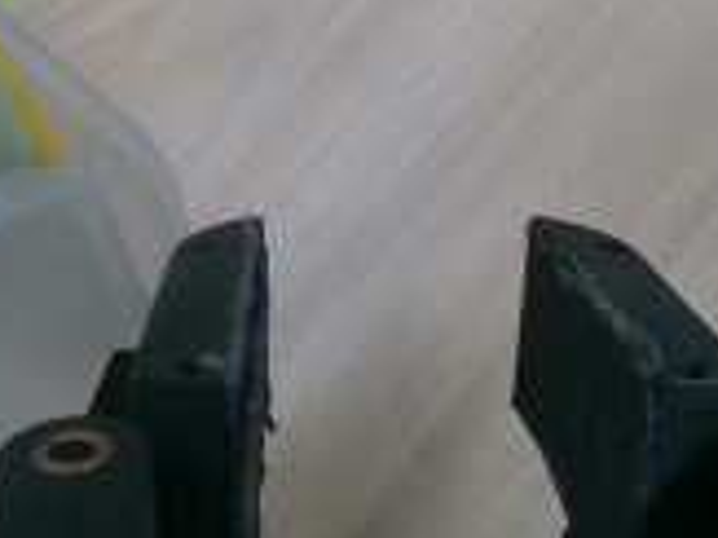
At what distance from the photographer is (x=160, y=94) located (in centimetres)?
18.1

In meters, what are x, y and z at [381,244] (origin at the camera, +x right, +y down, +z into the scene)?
(0.004, -0.004, 0.166)

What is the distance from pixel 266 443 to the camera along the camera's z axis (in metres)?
0.15

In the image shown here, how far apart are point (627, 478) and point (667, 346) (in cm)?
1.1

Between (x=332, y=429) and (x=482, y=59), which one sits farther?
(x=482, y=59)

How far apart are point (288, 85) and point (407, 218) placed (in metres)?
0.04

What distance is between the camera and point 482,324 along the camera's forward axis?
15.9cm

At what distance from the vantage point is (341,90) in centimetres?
18.3

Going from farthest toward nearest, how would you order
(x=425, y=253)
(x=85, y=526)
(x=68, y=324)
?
(x=425, y=253)
(x=68, y=324)
(x=85, y=526)

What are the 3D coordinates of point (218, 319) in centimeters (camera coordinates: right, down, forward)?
(-1.2, 0.4, 8.1)

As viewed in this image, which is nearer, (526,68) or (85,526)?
(85,526)

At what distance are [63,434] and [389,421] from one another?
0.279 feet

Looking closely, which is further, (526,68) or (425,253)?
(526,68)

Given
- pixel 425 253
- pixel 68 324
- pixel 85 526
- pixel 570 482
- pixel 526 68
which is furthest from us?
pixel 526 68

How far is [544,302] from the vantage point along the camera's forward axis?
4.00 inches

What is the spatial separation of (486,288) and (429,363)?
0.02 metres

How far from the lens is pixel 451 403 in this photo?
152 mm

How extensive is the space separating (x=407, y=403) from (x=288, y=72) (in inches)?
2.80

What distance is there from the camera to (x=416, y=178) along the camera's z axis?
6.83 inches

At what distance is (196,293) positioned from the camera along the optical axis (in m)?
0.09

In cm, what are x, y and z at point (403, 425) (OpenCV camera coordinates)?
(0.7, 2.4, 15.0)

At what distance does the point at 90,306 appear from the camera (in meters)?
0.14

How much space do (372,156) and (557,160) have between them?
3.4cm
